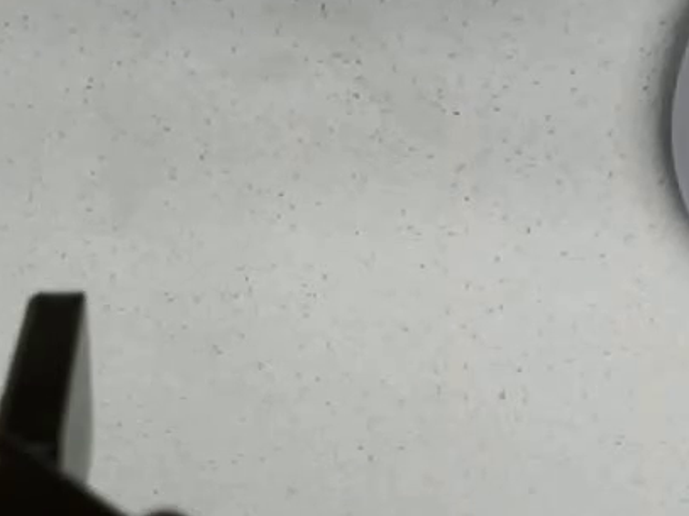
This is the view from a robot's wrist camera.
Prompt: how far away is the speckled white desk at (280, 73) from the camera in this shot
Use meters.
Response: 0.548 m, roughly.

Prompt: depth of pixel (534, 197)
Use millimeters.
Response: Roughly 573 mm from the viewpoint.

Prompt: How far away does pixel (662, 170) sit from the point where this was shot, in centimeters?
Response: About 55.7 cm.

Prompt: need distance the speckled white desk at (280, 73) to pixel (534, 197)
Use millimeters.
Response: Approximately 128 mm.

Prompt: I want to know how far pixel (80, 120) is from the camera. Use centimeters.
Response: Close to 57.4 cm.

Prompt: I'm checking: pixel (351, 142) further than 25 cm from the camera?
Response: Yes.

